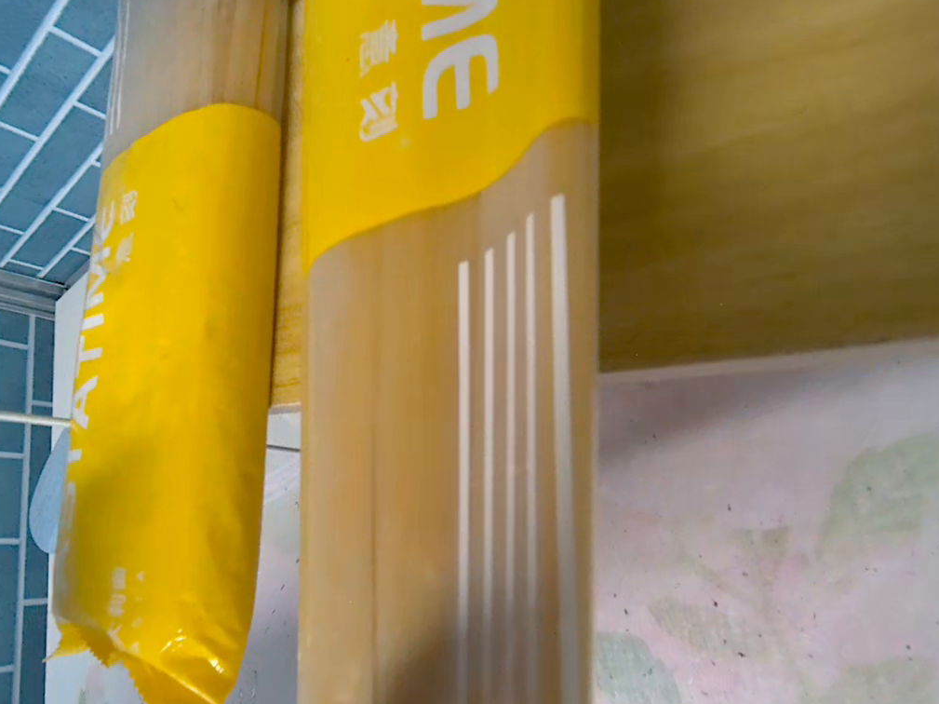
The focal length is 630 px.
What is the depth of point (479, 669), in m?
0.081
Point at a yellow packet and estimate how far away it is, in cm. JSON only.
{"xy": [160, 521], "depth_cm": 16.4}
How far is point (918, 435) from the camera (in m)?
0.222
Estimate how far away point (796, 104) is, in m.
0.105
